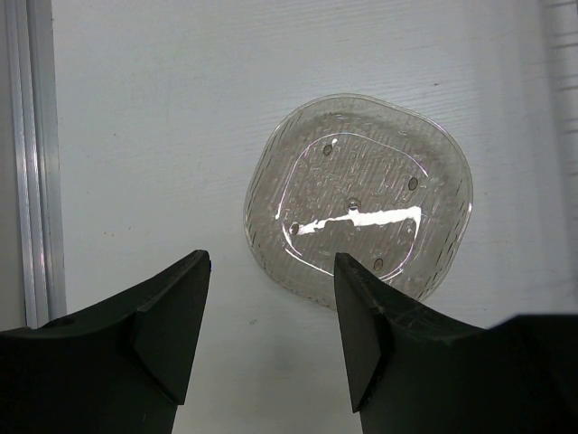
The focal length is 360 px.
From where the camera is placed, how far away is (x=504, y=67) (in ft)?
0.814

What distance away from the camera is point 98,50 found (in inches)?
11.56

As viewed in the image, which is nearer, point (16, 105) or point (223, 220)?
point (223, 220)

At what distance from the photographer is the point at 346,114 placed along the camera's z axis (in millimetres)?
256

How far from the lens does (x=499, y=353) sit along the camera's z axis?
39 millimetres

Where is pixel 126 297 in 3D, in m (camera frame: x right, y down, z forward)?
(-0.041, 0.021, 0.094)

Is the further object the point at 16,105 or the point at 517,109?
the point at 16,105

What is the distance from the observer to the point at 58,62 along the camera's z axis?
0.299 meters

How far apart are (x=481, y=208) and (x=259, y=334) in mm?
183

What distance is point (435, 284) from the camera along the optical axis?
239mm

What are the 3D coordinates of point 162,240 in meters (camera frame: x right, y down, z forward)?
(-0.094, 0.015, 0.278)

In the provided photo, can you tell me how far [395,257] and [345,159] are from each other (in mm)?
78

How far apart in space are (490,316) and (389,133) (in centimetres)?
14.5

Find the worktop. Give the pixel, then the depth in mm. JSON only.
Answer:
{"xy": [135, 136], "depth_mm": 285}

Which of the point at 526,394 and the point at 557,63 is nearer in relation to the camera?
the point at 526,394

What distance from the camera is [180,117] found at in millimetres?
280

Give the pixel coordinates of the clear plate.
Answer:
[360,208]

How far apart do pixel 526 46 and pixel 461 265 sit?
0.527ft

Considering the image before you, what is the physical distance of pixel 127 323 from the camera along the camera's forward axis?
0.252 feet
